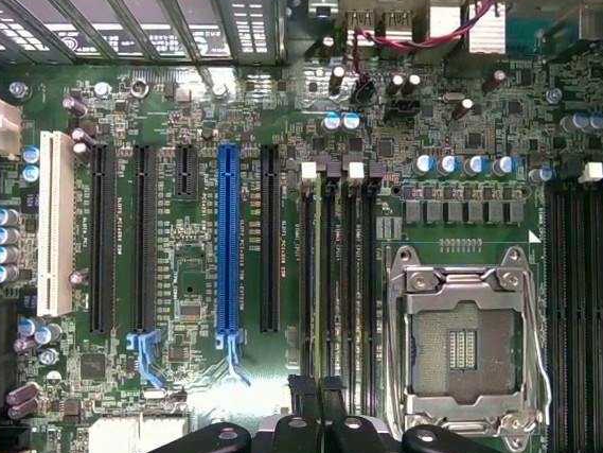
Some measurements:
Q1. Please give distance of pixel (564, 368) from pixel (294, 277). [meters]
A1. 0.146 m

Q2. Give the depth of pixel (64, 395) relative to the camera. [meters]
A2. 0.202 m

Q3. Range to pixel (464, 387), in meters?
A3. 0.207 m

